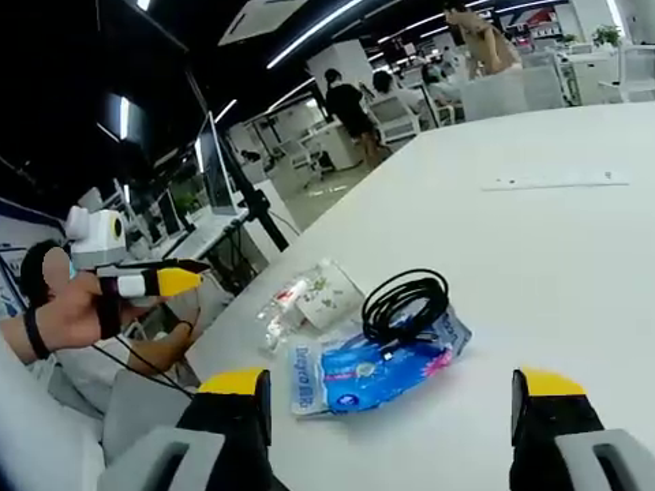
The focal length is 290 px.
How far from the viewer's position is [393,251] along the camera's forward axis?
0.475 metres

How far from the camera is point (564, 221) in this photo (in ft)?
0.996

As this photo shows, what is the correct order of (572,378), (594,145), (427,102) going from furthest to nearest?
1. (427,102)
2. (594,145)
3. (572,378)

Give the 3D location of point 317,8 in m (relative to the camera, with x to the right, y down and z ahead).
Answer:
(-0.364, -3.550, 3.285)

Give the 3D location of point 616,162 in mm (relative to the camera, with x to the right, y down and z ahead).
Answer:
(527, -162, 317)

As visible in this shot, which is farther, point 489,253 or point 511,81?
point 511,81

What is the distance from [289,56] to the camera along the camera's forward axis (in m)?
4.676

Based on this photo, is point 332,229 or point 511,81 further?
point 511,81

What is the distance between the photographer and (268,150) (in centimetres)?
525.6

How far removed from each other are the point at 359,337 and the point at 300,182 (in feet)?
15.008

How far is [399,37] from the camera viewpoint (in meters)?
2.857

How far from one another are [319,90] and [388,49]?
82.88 inches

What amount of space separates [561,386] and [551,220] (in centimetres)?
35.9

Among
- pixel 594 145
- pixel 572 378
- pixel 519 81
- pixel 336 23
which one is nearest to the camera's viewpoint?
pixel 572 378

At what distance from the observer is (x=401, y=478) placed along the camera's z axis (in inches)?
6.99

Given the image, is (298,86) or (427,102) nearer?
(427,102)

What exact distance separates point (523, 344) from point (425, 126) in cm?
329.1

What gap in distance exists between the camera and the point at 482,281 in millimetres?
314

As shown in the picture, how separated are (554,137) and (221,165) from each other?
81.0cm

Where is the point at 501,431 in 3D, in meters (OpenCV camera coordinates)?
(0.132, 0.154, 0.165)

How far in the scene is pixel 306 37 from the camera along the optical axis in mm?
4041

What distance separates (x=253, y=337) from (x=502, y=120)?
1.015 metres

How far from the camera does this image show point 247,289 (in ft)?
2.170
